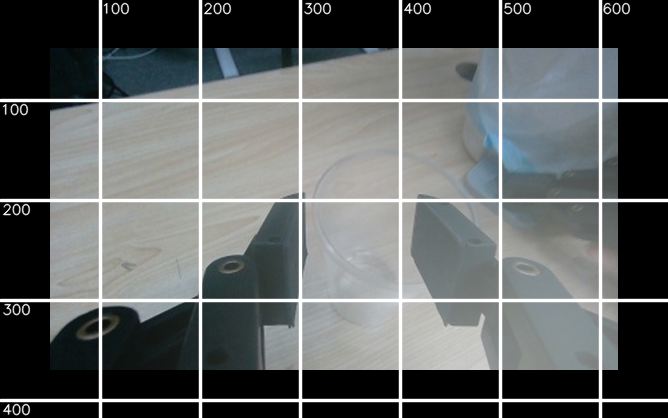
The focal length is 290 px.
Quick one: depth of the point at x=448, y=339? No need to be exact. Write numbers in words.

eighteen centimetres

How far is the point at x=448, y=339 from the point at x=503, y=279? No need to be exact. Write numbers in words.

fourteen centimetres

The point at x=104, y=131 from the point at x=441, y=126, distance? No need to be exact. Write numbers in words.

thirty-three centimetres

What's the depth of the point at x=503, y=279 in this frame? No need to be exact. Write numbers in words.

seven centimetres

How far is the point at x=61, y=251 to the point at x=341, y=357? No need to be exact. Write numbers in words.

twenty-one centimetres

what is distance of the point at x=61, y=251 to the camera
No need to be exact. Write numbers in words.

twenty centimetres

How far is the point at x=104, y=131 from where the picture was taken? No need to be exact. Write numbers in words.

twenty-seven centimetres

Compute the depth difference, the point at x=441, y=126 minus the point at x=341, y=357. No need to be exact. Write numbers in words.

thirteen centimetres

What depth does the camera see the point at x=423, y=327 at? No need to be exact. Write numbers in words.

nineteen centimetres

